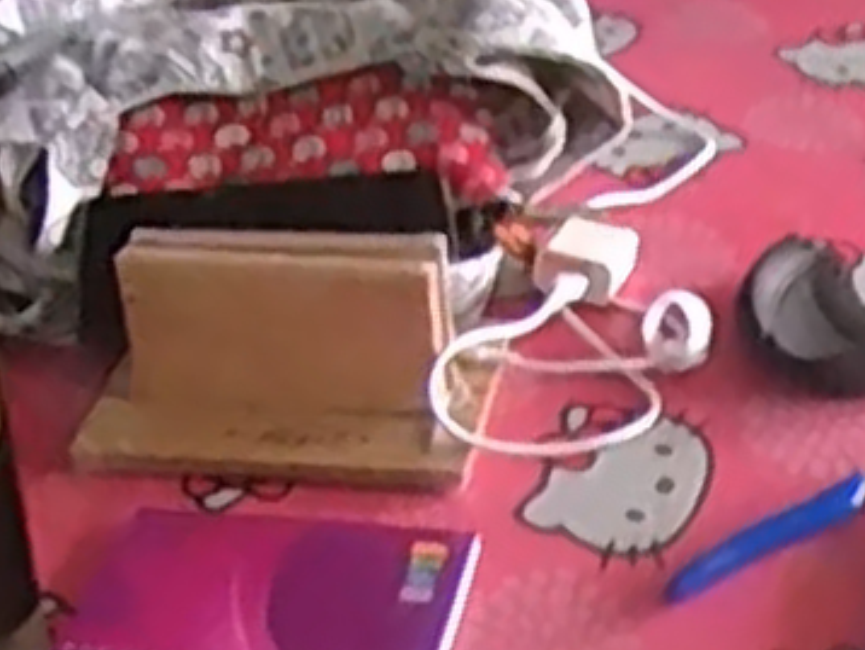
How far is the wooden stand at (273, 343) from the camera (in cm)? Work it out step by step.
Edges: (71, 442), (472, 456)
True size ≈ 15.7 cm
Size in the image = √((472 - 71)² + (456 - 442)²) = 401 px
Focal length ≈ 1670 px
Depth = focal length × true size / size in the image = 1670 × 15.7 / 401 = 65.4 cm
